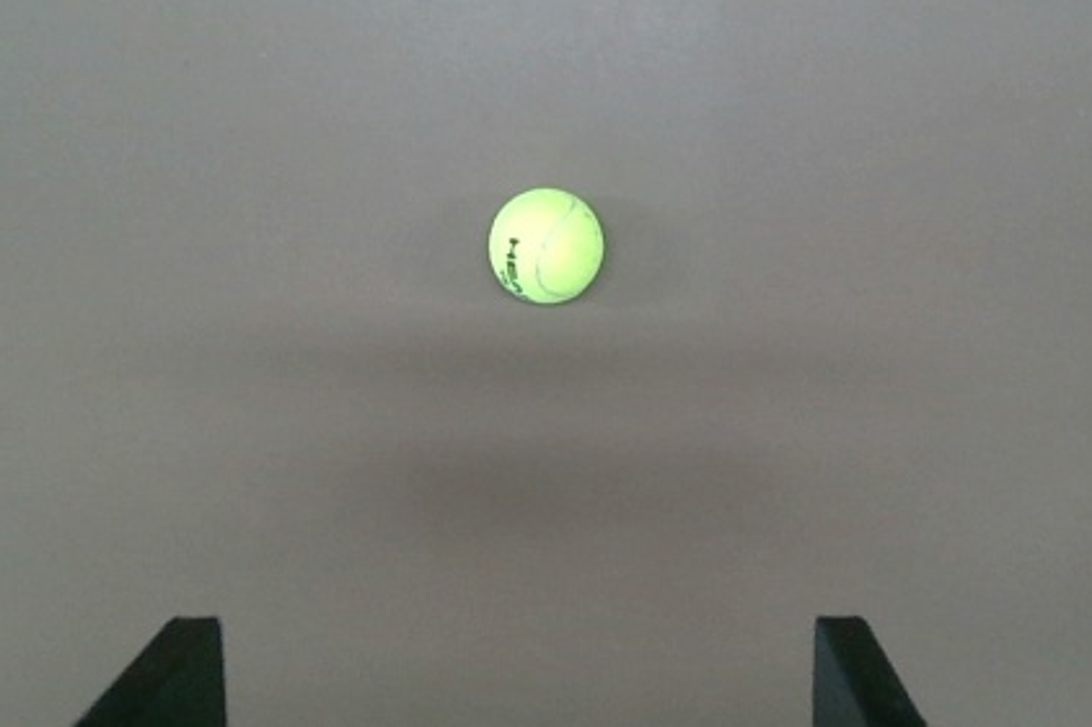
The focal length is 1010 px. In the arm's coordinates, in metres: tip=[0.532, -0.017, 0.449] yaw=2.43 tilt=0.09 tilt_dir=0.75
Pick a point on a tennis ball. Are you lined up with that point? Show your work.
Tennis ball: at (544, 231)
Going straight down, the gripper lands at: (574, 239)
Gap right in the picture ≈ -0.017 m
Gap up in the picture ≈ 0.005 m
Picture right, in the arm's axes = (cos(yaw), sin(yaw)) = (cos(2.43), sin(2.43)) = (-0.757, 0.653)
Picture up, in the arm's axes = (-sin(yaw), cos(yaw)) = (-0.653, -0.757)
Move = gap right · picture right + gap up · picture up = -0.017 · (-0.757, 0.653) + 0.005 · (-0.653, -0.757) = (0.010, -0.015) m
Goal = tip + move = (0.532, -0.017) + (0.010, -0.015) = (0.542, -0.032) m
Length of the move = √(0.010² + (-0.015)²) = 0.018 m
Lined up (within 0.02 m)? 0.018 < 0.02, so yes
